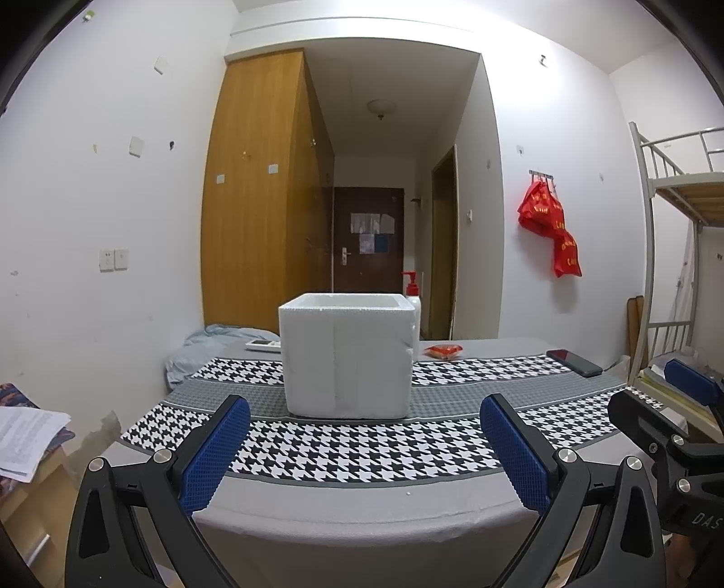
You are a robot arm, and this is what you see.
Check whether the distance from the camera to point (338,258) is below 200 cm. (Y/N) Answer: N
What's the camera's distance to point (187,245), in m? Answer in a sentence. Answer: Point (187,245) appears at a camera distance of 1.360 m.
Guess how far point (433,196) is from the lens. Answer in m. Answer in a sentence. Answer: The distance between the lens and point (433,196) is 2.833 m.
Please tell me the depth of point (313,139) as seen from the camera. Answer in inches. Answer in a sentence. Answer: The range from the camera to point (313,139) is 80.6 in.
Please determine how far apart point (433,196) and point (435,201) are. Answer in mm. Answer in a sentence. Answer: Between point (433,196) and point (435,201), the distance is 89 mm.
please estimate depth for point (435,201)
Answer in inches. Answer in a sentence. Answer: The camera sees point (435,201) at a depth of 109.9 in.
